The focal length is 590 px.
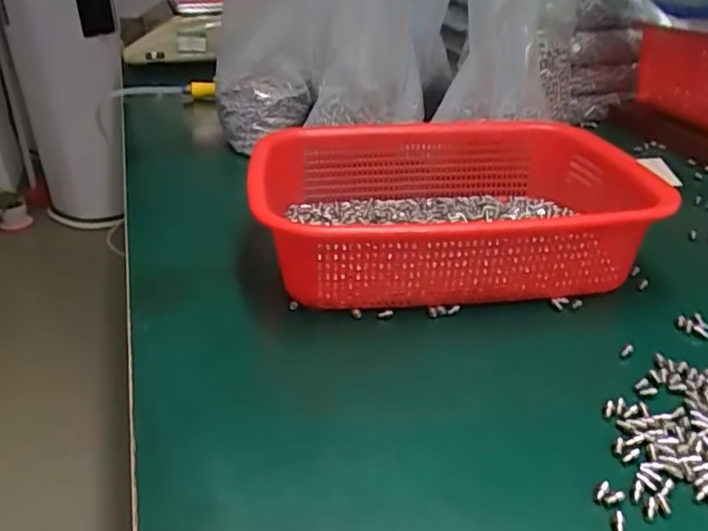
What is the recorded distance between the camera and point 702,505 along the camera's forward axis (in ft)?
0.886

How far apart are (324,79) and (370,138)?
0.585 ft

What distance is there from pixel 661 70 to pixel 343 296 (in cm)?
50.6

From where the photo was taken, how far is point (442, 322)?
1.314ft

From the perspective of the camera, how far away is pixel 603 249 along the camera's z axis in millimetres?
391

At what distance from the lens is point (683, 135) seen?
0.660 metres

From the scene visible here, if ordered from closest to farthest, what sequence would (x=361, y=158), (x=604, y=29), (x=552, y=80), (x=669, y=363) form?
(x=669, y=363), (x=361, y=158), (x=552, y=80), (x=604, y=29)

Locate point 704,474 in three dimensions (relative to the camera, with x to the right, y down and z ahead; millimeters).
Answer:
(165, 98, 280)

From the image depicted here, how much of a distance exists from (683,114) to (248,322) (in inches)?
21.13

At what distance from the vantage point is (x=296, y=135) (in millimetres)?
524

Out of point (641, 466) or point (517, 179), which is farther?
point (517, 179)

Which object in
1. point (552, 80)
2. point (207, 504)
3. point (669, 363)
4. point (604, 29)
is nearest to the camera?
point (207, 504)

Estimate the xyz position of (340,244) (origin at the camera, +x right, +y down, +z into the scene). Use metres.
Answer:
(-0.009, -0.013, 0.361)

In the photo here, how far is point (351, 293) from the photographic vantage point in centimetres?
39.2

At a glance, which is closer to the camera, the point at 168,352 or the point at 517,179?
the point at 168,352

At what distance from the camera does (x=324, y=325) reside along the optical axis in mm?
405

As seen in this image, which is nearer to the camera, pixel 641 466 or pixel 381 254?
pixel 641 466

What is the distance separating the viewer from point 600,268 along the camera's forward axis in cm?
40.0

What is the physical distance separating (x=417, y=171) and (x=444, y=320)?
183 millimetres

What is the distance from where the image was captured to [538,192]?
1.841 feet

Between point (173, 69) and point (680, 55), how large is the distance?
3.046 ft

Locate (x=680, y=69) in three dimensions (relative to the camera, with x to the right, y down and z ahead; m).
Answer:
(0.351, -0.210, 0.640)
